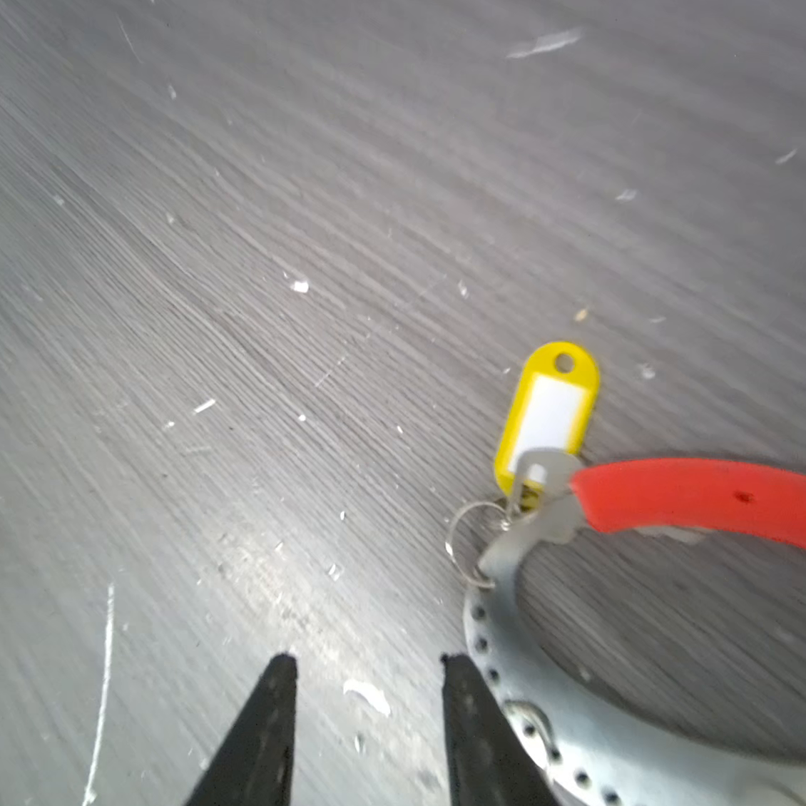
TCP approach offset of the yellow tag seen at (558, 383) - 7 centimeters
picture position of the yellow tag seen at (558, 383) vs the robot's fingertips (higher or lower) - higher
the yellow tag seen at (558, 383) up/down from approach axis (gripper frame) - up 3 centimeters
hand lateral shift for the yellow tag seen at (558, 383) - right 6 centimeters
